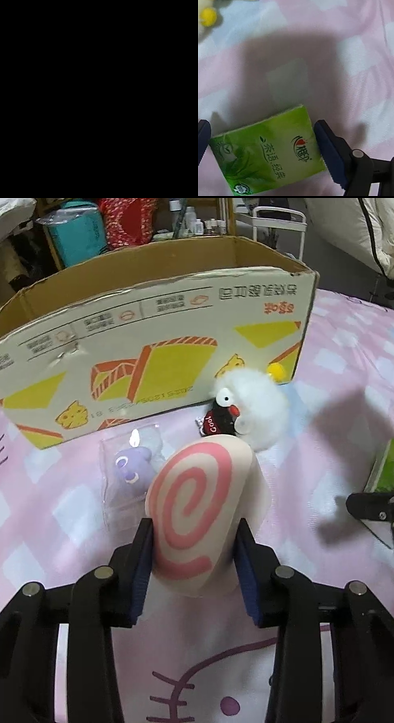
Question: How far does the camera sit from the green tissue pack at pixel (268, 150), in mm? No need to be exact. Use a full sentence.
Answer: The z-distance from the camera to the green tissue pack at pixel (268, 150) is 96 mm.

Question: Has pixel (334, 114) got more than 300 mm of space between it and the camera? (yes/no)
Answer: No

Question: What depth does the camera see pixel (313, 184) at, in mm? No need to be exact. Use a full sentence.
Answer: The camera sees pixel (313, 184) at a depth of 121 mm.

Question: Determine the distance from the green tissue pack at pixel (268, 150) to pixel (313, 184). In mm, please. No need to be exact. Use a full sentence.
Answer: The actual distance between the green tissue pack at pixel (268, 150) and pixel (313, 184) is close to 59 mm.

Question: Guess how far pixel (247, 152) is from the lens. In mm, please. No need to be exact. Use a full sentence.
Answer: The camera is separated from pixel (247, 152) by 94 mm.

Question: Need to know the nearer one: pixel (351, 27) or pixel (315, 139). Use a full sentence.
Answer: Depth-wise, of pixel (351, 27) and pixel (315, 139), the nearer is pixel (315, 139).

